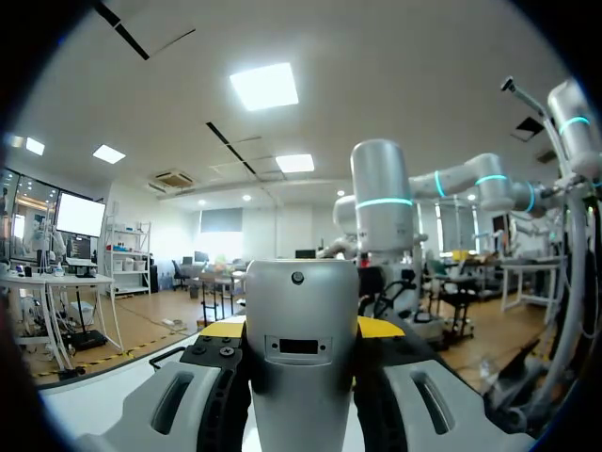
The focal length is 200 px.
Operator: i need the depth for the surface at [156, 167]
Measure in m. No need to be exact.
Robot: roughly 2.84 metres
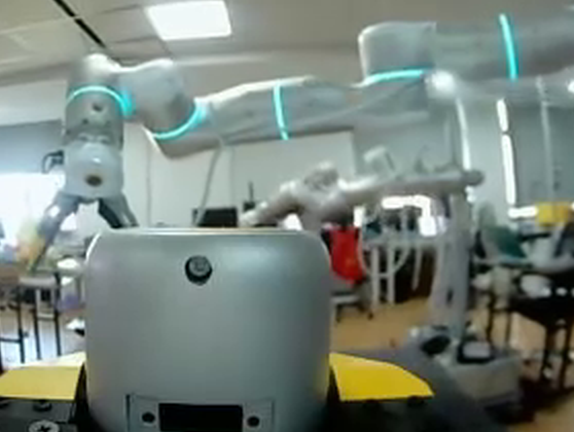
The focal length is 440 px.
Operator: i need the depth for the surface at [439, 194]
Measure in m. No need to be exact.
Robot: roughly 2.05 metres
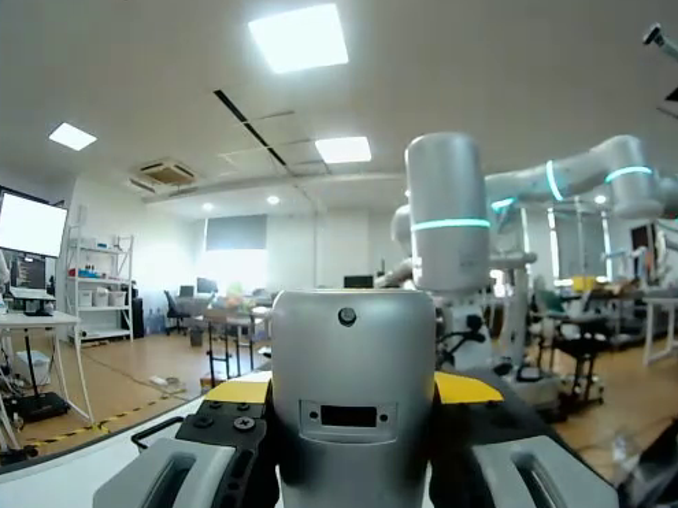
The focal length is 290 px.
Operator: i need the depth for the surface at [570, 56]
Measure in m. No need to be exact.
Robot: roughly 1.29 metres
